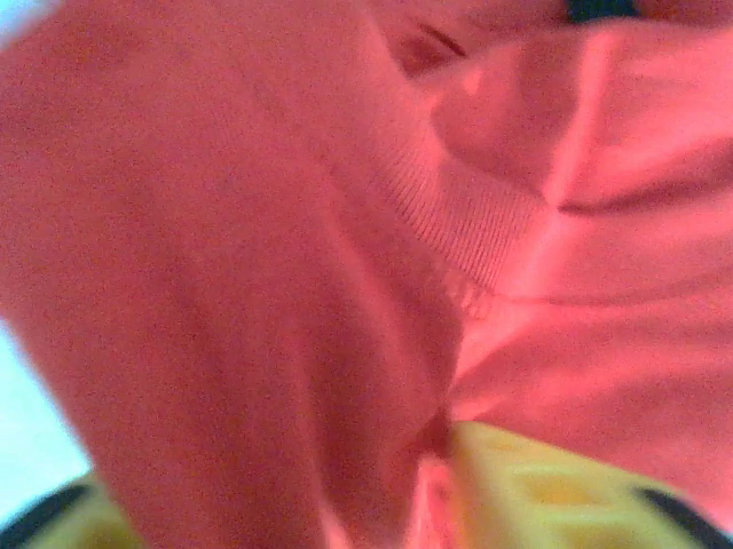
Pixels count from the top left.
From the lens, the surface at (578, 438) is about 4.6 inches away.
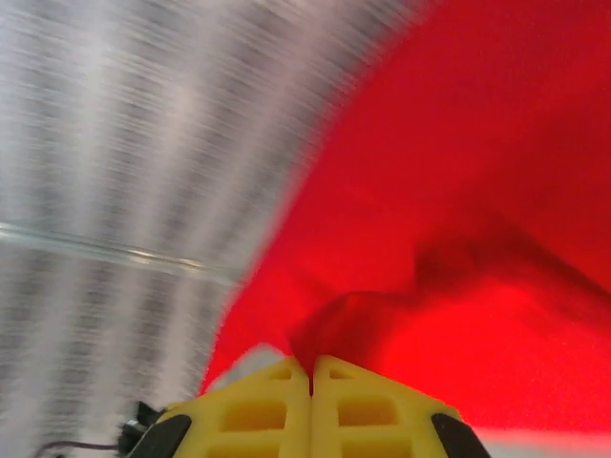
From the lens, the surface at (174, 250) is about 39.2 inches away.
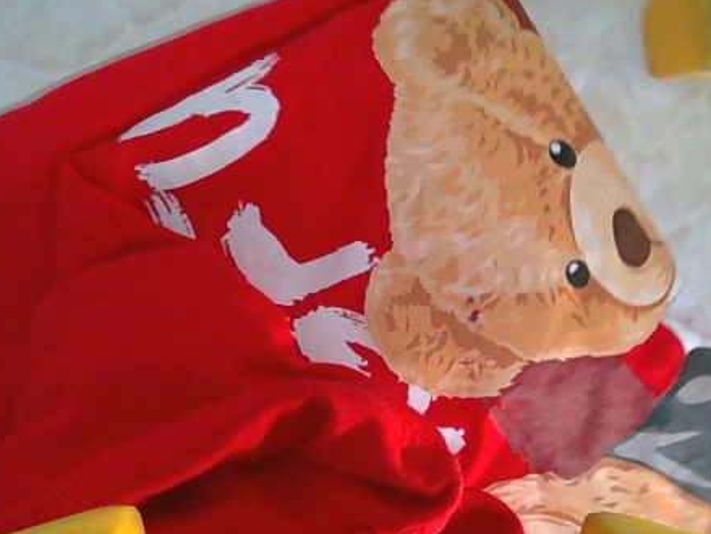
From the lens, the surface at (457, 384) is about 7.2 inches away.
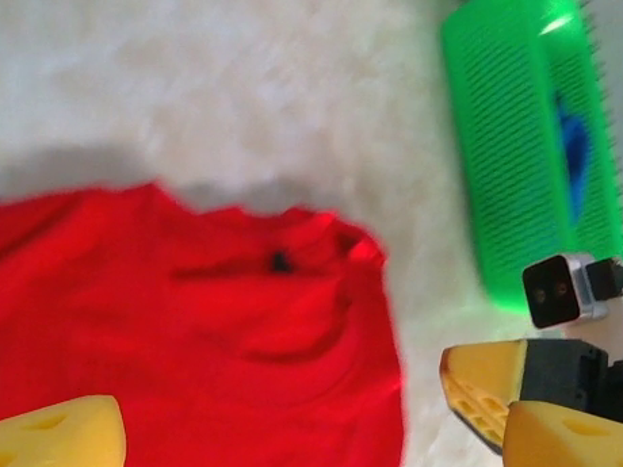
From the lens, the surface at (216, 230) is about 9.6 inches away.
